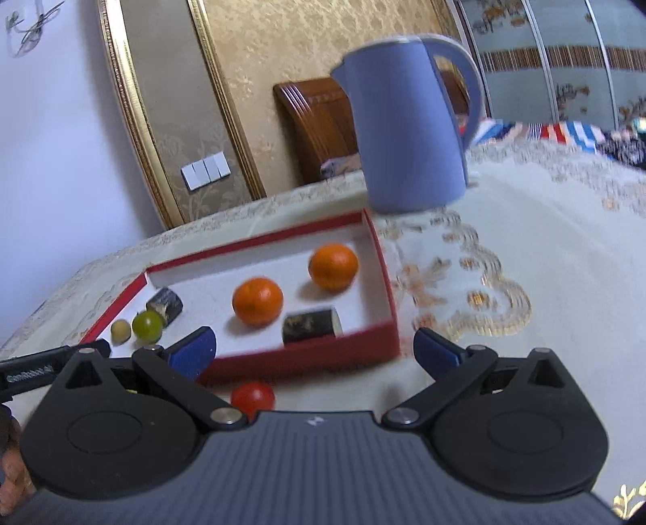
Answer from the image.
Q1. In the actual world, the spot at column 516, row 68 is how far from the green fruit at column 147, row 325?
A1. 375.4 cm

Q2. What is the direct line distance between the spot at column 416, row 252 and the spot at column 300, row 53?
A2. 138.1 cm

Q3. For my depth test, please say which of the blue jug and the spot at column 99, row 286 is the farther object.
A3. the spot at column 99, row 286

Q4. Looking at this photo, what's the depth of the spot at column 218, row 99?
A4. 100.7 cm

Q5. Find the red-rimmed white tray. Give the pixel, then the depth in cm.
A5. column 258, row 242, 35.9 cm

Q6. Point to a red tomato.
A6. column 252, row 397

